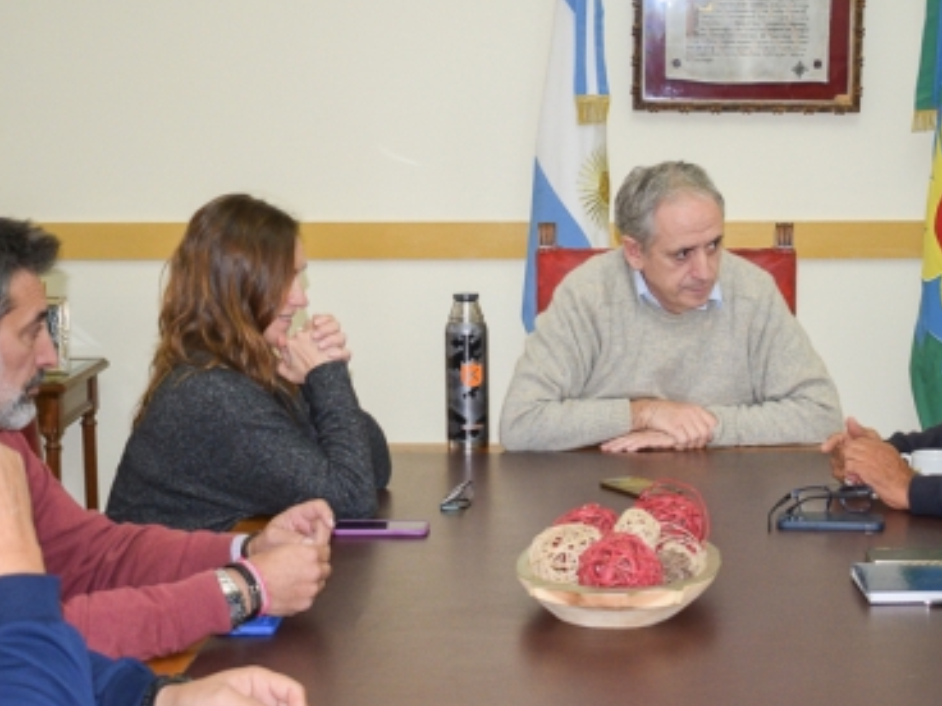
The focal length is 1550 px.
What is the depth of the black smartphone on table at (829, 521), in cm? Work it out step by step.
Opposite edges: (777, 520), (884, 523)
Actual span parallel to the image plane: about 15.9 cm
Apparent span = sqrt((884 - 777)^2 + (523 - 520)^2) = 107 px
Distance = focal length * actual span / apparent span = 1550 * 15.9 / 107 = 230.3 cm
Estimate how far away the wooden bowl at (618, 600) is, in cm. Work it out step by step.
Opposite edges: (516, 576), (719, 571)
Actual span parallel to the image plane: about 23.1 cm
Apparent span = sqrt((719 - 516)^2 + (576 - 571)^2) = 203 px
Distance = focal length * actual span / apparent span = 1550 * 23.1 / 203 = 176.4 cm
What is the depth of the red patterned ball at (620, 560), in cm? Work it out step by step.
Opposite edges: (577, 568), (663, 568)
Actual span parallel to the image plane: about 9.8 cm
Apparent span = 663 - 577 = 86 px
Distance = focal length * actual span / apparent span = 1550 * 9.8 / 86 = 176.6 cm
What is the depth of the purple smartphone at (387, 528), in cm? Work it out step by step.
Opposite edges: (334, 528), (430, 529)
Actual span parallel to the image plane: about 14.1 cm
Apparent span = sqrt((430 - 334)^2 + (529 - 528)^2) = 96 px
Distance = focal length * actual span / apparent span = 1550 * 14.1 / 96 = 227.7 cm
